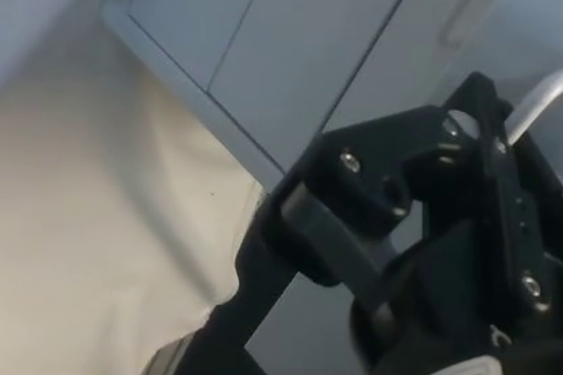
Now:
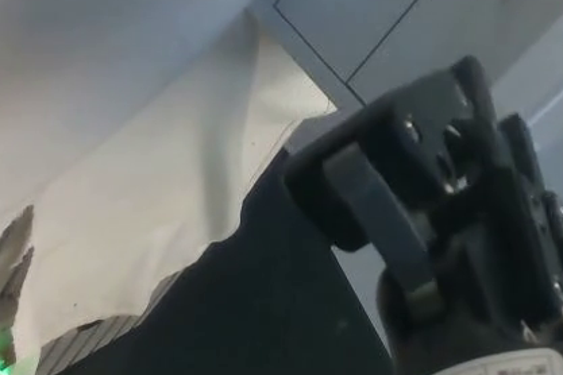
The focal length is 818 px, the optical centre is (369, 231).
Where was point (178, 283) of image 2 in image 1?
[192, 350]
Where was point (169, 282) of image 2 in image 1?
[178, 349]
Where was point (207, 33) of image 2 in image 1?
[16, 52]
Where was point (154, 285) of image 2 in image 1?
[147, 354]
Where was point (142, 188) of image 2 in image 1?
[61, 245]
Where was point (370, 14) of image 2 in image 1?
[215, 15]
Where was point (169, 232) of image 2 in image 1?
[137, 295]
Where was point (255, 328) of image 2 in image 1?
out of view
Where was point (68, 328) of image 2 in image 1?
out of view
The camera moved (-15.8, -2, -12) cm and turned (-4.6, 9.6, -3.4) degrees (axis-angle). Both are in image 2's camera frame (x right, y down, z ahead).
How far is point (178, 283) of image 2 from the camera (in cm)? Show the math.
In image 1: (192, 350)
Lens distortion: small
Corrected for the turn = (192, 350) rotated by (4.6, -9.6, 3.4) degrees = (39, 273)
Shift in x = 39 - 178 = -139 px
Pixels from centre = 39 - 369 = -330 px
Depth = (focal length * move right - pixels from centre * move ahead) / shift = (818 * (-15.8) - (-330) * (-12)) / (-139) = (-12924.4 - 3960) / (-139) = -16884.4 / (-139) = 121.5 cm
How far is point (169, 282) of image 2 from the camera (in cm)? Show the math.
In image 1: (178, 349)
Lens distortion: small
Corrected for the turn = (178, 349) rotated by (4.6, -9.6, 3.4) degrees = (23, 271)
Shift in x = 23 - 169 = -146 px
Pixels from centre = 23 - 369 = -346 px
Depth = (focal length * move right - pixels from centre * move ahead) / shift = (818 * (-15.8) - (-346) * (-12)) / (-146) = (-12924.4 - 4152) / (-146) = -17076.4 / (-146) = 117.0 cm
